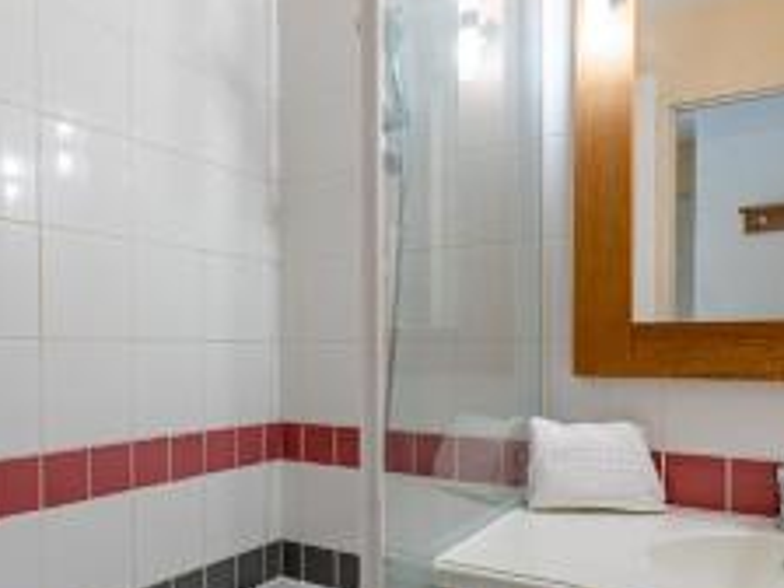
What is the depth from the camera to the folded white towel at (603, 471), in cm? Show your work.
Opposite edges: (526, 476), (662, 480)
Real span across the line of sight ≈ 23.6 cm
Apparent span = √((662 − 526)² + (480 − 476)²) = 136 px
Focal length ≈ 710 px
Distance from the camera = focal length × real span / apparent span = 710 × 23.6 / 136 = 123.2 cm
